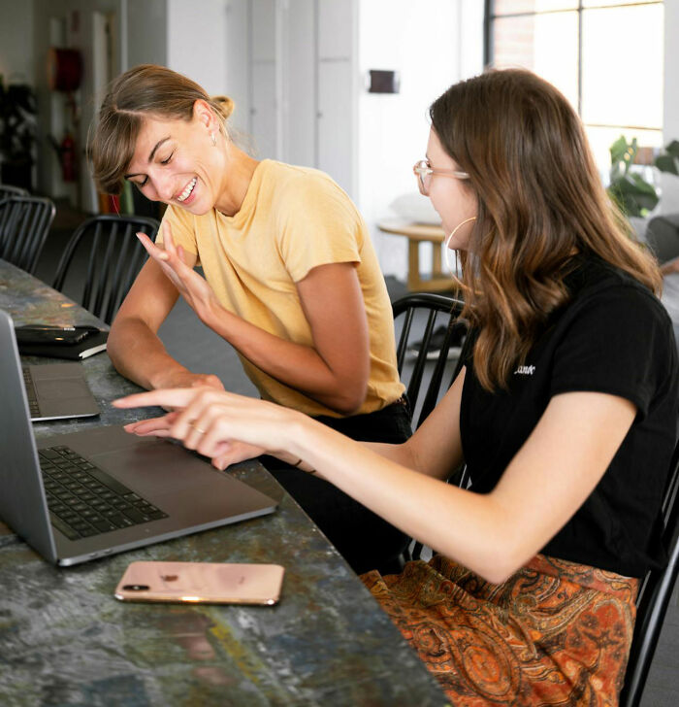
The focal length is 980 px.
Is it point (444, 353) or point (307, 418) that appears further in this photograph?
point (444, 353)

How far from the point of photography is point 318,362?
5.65 ft

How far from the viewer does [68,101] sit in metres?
12.2

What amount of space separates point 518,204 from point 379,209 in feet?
19.9

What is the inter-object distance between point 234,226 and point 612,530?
0.98m

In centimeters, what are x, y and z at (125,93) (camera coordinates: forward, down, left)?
(171, -45, 37)

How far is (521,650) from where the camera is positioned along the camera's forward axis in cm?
109

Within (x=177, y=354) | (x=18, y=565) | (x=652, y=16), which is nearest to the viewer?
(x=18, y=565)

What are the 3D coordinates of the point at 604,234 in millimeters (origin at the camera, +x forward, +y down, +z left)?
(1128, -136, -304)

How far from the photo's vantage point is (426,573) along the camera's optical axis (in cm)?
126

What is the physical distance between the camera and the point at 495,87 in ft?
3.65

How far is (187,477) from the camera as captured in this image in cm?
122

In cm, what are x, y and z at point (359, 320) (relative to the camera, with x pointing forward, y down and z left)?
(171, -6, -3)

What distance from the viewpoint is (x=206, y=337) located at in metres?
5.29

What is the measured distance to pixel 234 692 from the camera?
0.75 meters

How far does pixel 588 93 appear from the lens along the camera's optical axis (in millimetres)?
6391

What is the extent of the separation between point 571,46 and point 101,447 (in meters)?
5.82

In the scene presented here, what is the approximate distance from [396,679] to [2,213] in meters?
3.75

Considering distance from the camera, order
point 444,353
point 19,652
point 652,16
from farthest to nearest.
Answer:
1. point 652,16
2. point 444,353
3. point 19,652

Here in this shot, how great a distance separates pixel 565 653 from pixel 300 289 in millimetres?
832

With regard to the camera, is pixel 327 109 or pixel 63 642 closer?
pixel 63 642

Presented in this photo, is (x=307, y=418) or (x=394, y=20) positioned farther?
(x=394, y=20)

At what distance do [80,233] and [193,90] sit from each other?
1.17 metres
